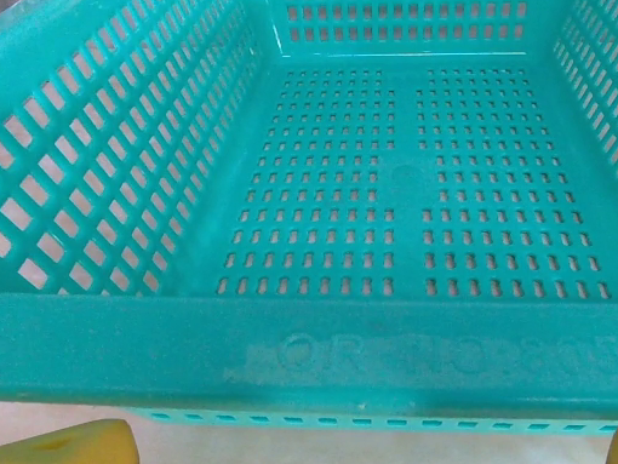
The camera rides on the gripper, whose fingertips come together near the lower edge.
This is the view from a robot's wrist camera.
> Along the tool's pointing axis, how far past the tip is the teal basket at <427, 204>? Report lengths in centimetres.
15.7 cm
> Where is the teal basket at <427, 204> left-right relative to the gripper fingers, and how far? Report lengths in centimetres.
right 2.8 cm
